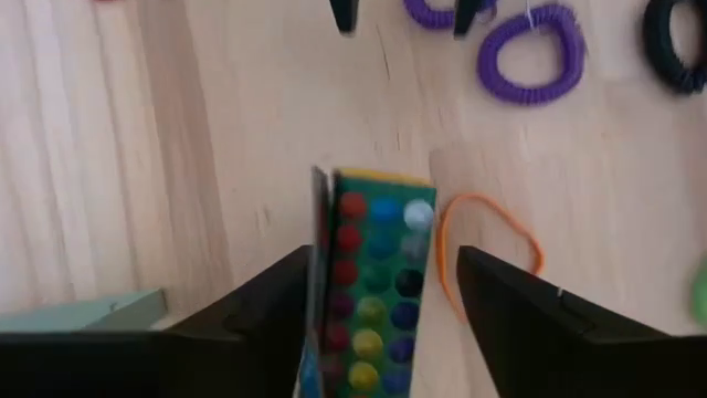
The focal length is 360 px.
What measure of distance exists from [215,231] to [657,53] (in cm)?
23.7

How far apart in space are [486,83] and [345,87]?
7.1cm

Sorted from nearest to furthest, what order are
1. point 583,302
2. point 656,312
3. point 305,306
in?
point 583,302
point 305,306
point 656,312

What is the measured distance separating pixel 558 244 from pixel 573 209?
0.02m

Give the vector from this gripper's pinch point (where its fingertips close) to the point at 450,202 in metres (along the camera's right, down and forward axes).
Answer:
(0.037, -0.019, 0.072)

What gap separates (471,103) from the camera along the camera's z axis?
0.18m

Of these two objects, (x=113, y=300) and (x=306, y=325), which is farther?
(x=113, y=300)

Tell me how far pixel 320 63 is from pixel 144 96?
9.6cm

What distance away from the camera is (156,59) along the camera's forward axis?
0.619 ft

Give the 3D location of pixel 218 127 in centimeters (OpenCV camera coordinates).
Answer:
(-7.3, -3.9, 18.7)

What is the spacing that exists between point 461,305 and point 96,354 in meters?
0.17

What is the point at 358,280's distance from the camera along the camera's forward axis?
0.08 m

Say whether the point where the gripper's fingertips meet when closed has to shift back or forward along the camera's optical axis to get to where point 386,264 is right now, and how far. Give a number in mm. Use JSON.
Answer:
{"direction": "back", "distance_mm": 25}

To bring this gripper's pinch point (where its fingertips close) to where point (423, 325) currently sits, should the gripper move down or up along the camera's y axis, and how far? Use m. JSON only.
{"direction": "down", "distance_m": 0.044}

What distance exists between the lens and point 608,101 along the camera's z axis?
0.18m

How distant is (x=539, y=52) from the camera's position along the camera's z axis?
18.0 centimetres

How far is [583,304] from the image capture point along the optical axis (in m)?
0.07

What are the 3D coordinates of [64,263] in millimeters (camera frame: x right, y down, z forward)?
(-157, 33, 191)

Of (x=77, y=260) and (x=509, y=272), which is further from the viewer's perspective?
(x=77, y=260)

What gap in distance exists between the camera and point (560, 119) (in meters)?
0.18

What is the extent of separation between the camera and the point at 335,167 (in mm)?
184

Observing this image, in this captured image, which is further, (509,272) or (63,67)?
(63,67)

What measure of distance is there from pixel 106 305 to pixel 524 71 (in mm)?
249

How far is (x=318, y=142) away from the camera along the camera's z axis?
185mm

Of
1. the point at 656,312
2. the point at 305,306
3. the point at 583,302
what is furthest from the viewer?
the point at 656,312

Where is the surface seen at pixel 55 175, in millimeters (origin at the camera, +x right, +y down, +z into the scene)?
(-162, -15, 191)

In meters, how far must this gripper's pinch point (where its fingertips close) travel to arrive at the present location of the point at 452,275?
0.08
